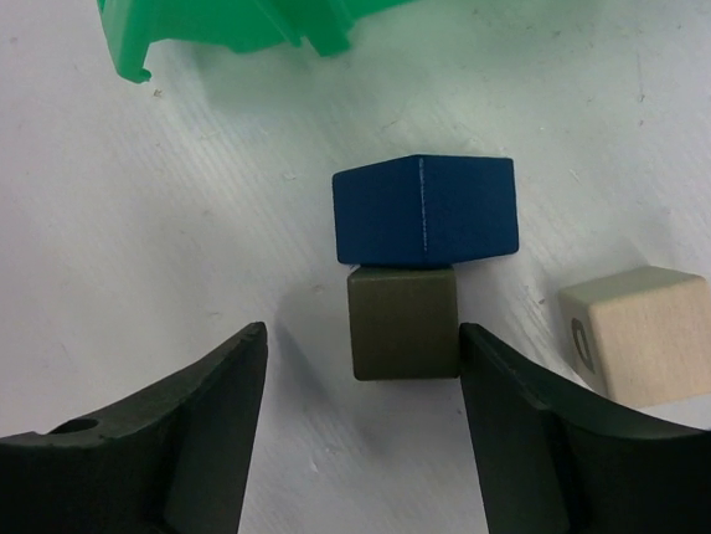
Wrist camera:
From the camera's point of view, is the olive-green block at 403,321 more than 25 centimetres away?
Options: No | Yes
No

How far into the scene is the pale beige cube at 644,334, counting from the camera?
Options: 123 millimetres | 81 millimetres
123 millimetres

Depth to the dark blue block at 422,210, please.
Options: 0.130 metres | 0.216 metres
0.130 metres

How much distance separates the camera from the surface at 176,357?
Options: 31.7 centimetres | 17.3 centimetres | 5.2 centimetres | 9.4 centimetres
17.3 centimetres

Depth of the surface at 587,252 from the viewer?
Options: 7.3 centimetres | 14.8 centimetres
14.8 centimetres

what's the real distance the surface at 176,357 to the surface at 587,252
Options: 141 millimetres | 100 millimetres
141 millimetres

